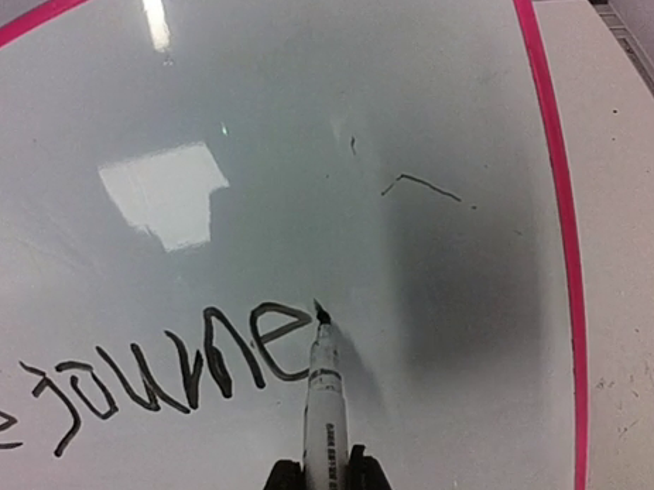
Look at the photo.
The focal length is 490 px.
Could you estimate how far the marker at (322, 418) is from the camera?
Somewhere near 10.5 centimetres.

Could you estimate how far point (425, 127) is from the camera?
Somewhere near 13.0 centimetres.

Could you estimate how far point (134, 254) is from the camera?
Somewhere near 13.7 centimetres.

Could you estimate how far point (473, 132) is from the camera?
Somewhere near 13.1 centimetres.

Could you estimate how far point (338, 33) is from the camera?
Somewhere near 12.0 centimetres.

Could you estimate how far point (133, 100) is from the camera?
Somewhere near 12.3 centimetres.

